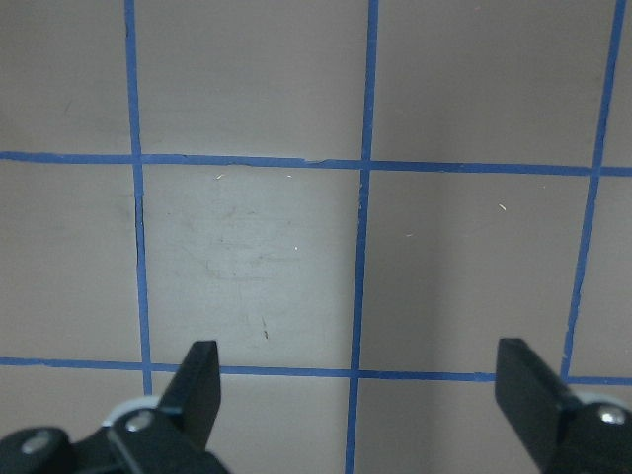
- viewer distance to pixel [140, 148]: 48.0 cm.
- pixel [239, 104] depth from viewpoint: 47.1 cm.
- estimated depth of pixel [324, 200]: 48.7 cm.
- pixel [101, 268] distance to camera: 50.2 cm.
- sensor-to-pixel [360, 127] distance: 47.4 cm.
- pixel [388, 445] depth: 53.3 cm.
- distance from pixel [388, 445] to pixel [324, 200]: 29.5 cm.
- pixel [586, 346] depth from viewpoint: 51.1 cm.
